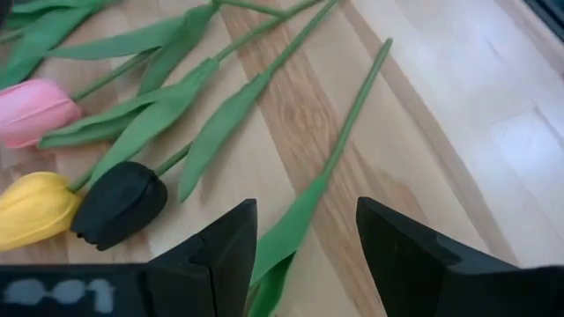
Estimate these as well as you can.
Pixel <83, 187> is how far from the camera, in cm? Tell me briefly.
Pixel <83, 187> lies at roughly 15 centimetres from the camera.
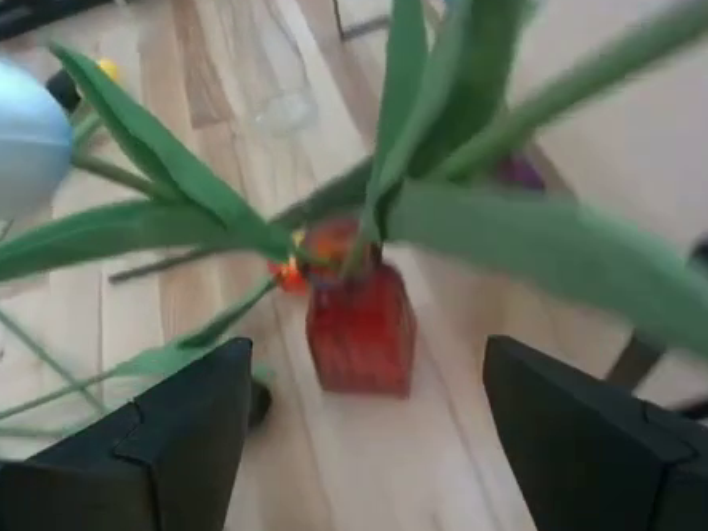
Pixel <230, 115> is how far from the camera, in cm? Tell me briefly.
Pixel <230, 115> lies at roughly 45 centimetres from the camera.
